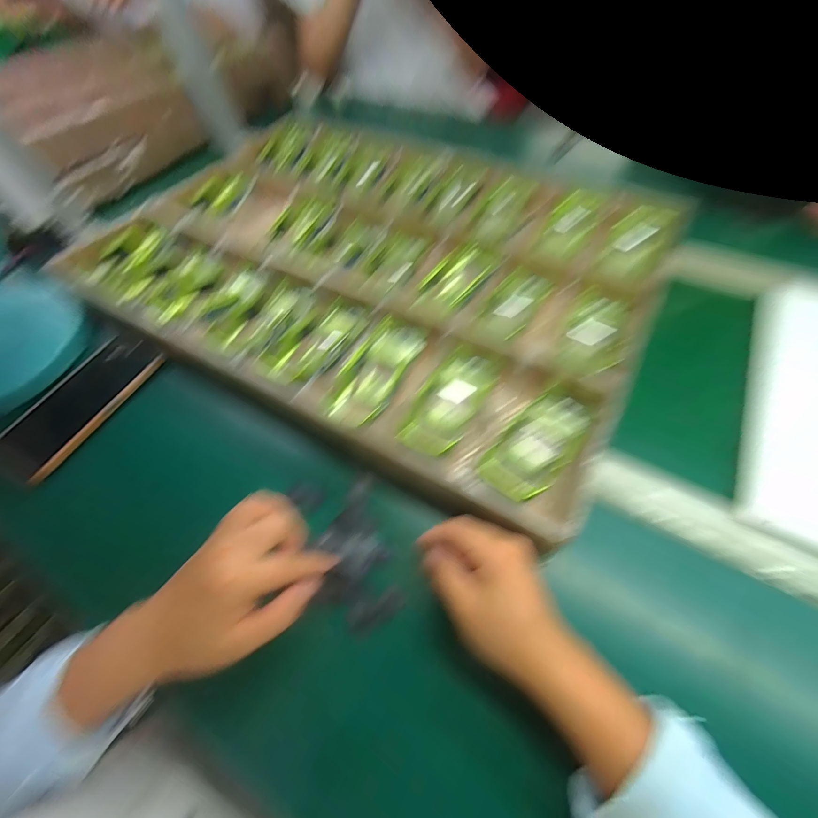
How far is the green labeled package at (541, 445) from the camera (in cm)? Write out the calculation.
Edges: (578, 399), (498, 492)
Real span ≈ 11.2 cm
Span in pixels = √((578 - 498)² + (492 - 399)²) = 123 px
Focal length ≈ 360 px
Distance = focal length × real span / span in pixels = 360 × 11.2 / 123 = 32.8 cm
